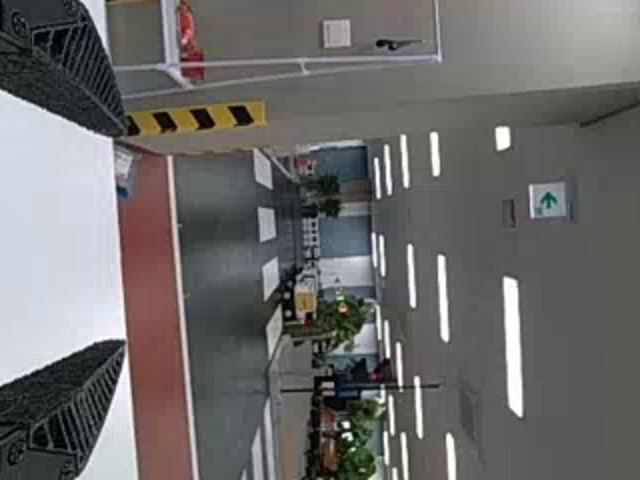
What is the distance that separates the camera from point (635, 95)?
213.4cm

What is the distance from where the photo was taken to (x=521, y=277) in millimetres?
3831

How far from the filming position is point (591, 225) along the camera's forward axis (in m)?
2.779

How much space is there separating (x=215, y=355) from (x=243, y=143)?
6.992 ft

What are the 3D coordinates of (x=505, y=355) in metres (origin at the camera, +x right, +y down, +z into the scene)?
(1.793, 1.121, 4.318)

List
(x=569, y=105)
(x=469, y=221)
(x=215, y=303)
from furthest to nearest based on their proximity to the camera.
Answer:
1. (x=469, y=221)
2. (x=215, y=303)
3. (x=569, y=105)

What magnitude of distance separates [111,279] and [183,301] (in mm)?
2732

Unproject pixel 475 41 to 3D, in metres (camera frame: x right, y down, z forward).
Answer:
(0.696, -0.899, 1.983)

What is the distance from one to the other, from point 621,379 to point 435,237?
4268 mm

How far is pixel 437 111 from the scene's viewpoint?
7.235 feet

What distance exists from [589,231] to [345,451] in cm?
1010.5

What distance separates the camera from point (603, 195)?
104.03 inches

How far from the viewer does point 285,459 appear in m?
7.283

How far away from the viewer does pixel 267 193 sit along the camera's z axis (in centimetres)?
797.9

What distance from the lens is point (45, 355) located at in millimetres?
392

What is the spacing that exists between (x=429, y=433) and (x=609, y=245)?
6.415 meters

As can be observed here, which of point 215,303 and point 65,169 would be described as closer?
point 65,169

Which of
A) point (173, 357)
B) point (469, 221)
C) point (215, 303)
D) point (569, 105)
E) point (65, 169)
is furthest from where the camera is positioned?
point (469, 221)

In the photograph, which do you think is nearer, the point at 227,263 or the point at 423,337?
the point at 227,263

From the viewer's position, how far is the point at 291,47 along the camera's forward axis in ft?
6.625

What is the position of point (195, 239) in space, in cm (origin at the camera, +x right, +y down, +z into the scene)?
(-103.0, -0.8, 350.5)

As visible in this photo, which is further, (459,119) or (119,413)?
(459,119)

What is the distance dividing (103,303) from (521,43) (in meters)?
2.110
